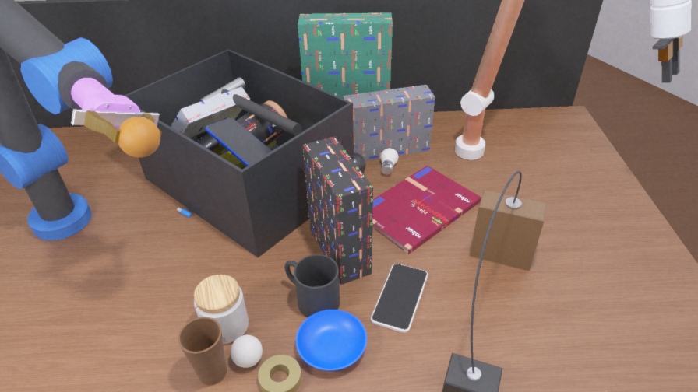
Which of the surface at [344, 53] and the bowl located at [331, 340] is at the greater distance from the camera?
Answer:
the surface at [344, 53]
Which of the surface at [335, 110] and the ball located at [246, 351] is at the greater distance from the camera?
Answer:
the surface at [335, 110]
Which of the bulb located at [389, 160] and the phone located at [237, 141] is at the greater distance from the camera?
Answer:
the bulb
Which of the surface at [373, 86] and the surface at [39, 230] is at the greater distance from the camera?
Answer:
the surface at [373, 86]
